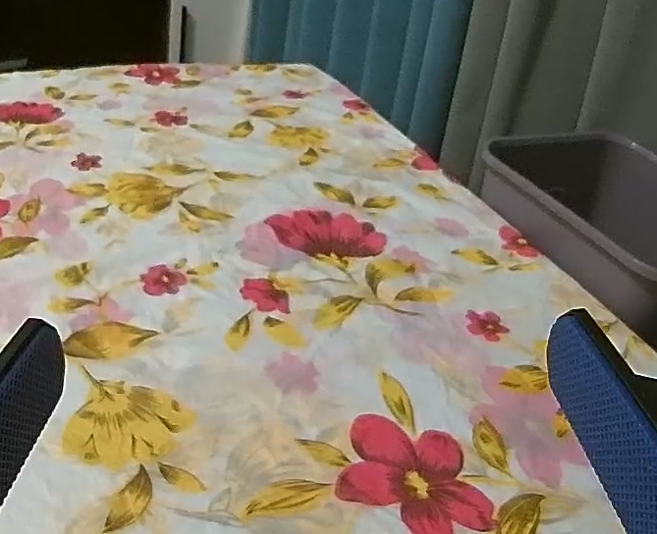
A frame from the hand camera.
### Can you tell me which is farther away, the grey-purple bin at <629, 221> or the floral cloth at <137, 240>?
The grey-purple bin is further away.

### camera to point <331, 167> distance pls
I need it in inches.
It's 21 inches away.

### What's the z-distance of point <437, 1> from the camera, in inches?
Somewhere near 27 inches.

### Report the depth value at point <330, 69>. I need it in inches.
Close to 42 inches.

### depth of point <79, 366>
I need it in inches.
Estimated at 12 inches.

### I wonder if point <520, 127> is further away from the camera than point <281, 470>. Write 1 for yes and 0 for no.
1

